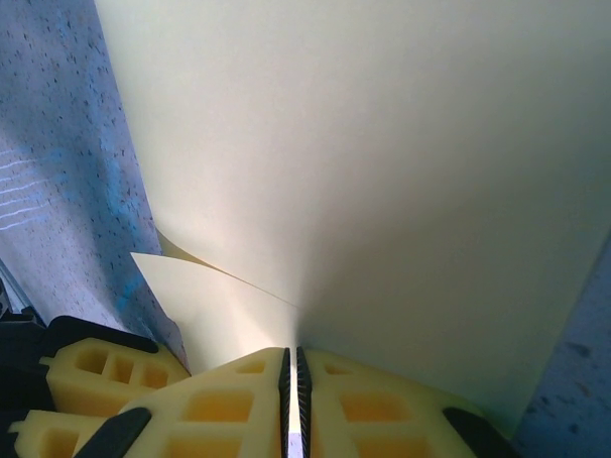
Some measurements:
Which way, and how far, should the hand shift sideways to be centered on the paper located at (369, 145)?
Right: 1.1cm
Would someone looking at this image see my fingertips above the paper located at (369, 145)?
No
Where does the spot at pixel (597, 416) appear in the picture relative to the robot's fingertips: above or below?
Below
